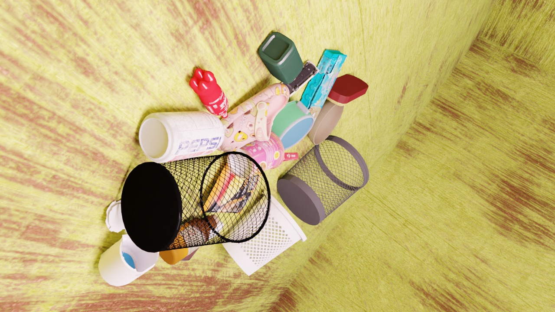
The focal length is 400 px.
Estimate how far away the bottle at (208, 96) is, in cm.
69.8
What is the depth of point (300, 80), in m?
0.917
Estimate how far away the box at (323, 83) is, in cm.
106.7
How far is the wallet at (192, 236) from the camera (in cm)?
102.2
